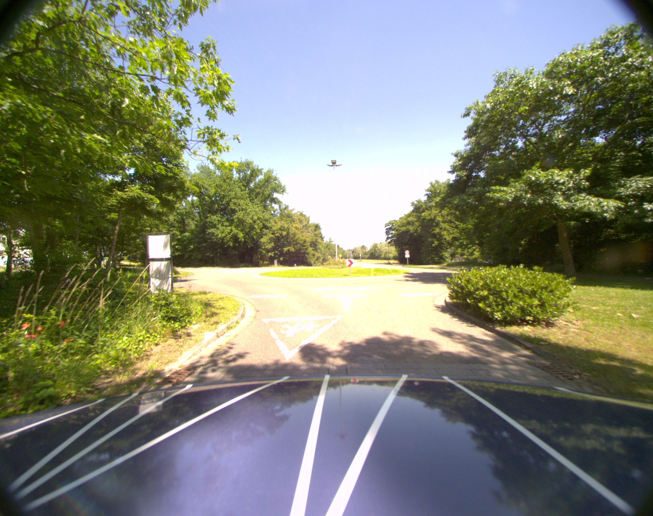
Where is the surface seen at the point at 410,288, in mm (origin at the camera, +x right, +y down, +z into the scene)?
(4017, 1346, 11216)

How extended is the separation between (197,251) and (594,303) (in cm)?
4432

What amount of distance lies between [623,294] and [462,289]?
7.51 meters

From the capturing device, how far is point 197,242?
125 feet

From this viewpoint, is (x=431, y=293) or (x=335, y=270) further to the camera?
(x=335, y=270)

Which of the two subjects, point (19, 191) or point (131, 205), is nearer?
point (19, 191)

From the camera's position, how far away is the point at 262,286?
12.9 meters

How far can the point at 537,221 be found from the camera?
34.1 feet

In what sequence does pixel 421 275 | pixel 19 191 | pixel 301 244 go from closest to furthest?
pixel 19 191 < pixel 421 275 < pixel 301 244

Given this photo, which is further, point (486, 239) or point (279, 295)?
point (486, 239)

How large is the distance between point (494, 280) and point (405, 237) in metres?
45.6

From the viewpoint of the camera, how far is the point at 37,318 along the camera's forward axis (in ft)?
16.2

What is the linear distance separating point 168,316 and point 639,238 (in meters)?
23.5

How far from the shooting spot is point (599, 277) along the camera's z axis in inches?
537

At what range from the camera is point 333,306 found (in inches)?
297

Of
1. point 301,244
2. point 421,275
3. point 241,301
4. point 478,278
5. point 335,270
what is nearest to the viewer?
point 478,278

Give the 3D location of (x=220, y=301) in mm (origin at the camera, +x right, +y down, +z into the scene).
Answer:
(-3914, 1485, 8382)

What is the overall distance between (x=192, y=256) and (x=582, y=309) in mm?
46245

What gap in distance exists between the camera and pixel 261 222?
37.1m

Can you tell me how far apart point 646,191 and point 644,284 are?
546 cm

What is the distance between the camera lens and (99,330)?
3775mm

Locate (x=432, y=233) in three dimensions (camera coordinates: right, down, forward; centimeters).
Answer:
(1657, -424, 3616)

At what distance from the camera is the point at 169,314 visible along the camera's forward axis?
4812 millimetres
